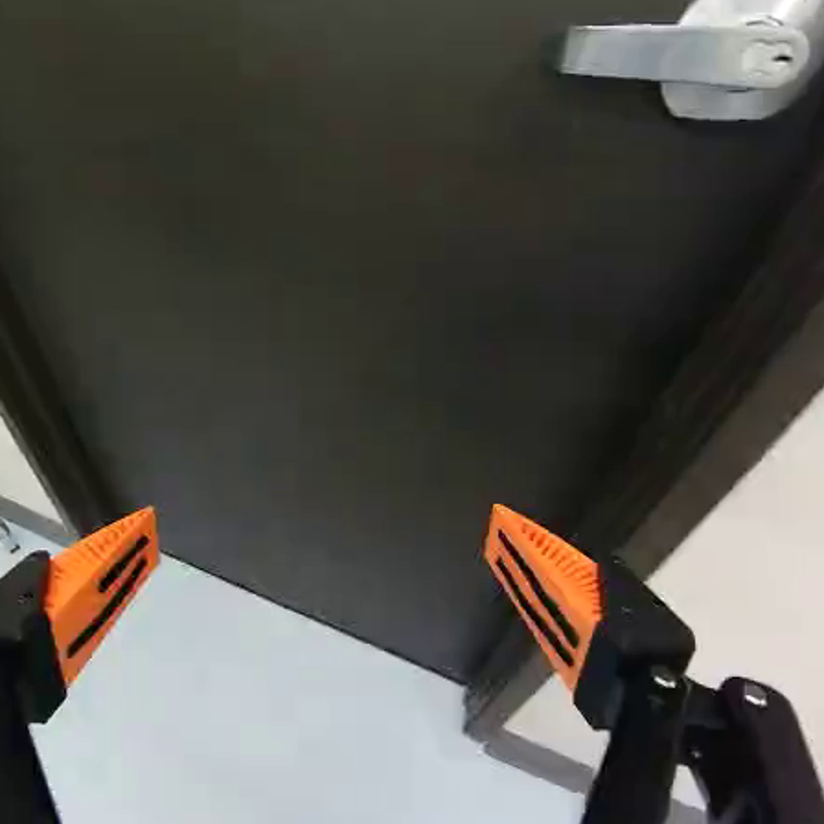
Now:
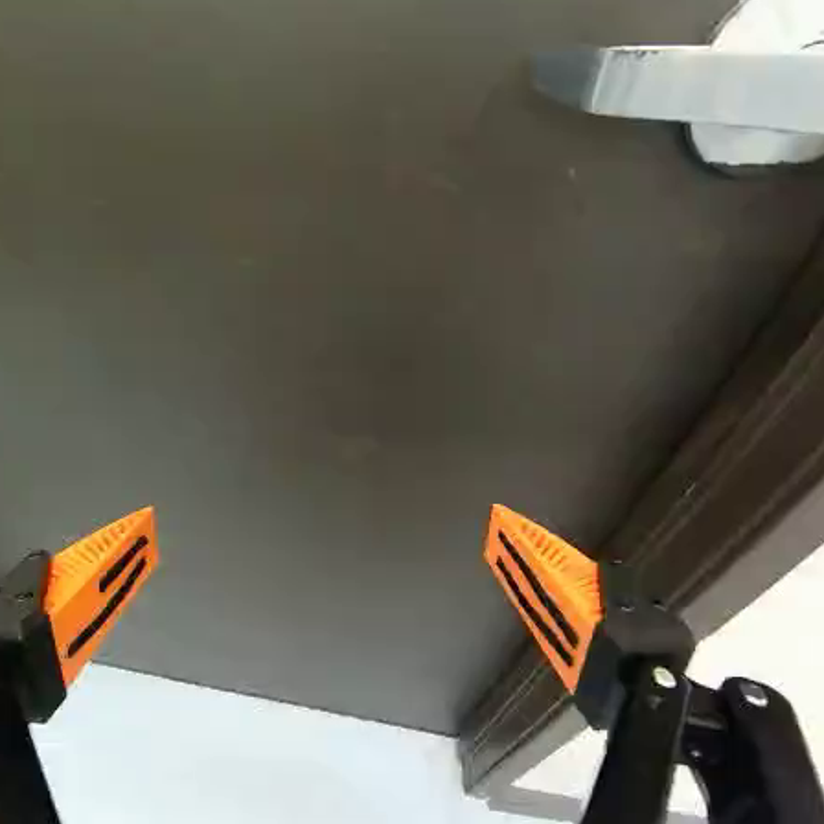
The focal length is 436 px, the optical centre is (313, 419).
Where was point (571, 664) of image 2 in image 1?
on the gripper
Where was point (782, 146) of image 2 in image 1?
[742, 105]
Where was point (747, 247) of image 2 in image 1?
[723, 194]
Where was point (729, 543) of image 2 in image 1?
[688, 451]
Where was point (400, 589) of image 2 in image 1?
[420, 507]
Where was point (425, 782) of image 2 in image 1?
[426, 715]
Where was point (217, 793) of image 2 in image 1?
[243, 678]
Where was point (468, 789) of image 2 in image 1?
[466, 730]
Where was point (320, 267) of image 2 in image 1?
[377, 199]
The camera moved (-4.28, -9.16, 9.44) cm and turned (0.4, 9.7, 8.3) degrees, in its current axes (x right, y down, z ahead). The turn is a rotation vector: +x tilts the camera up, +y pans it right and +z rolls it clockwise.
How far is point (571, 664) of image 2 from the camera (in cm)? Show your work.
In image 1: it moves with the camera, so can't triangulate
Depth ≈ 12.3 cm
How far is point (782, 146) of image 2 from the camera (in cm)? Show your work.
In image 1: (742, 105)
Lens distortion: too large to triangulate
Depth ≈ 20.3 cm
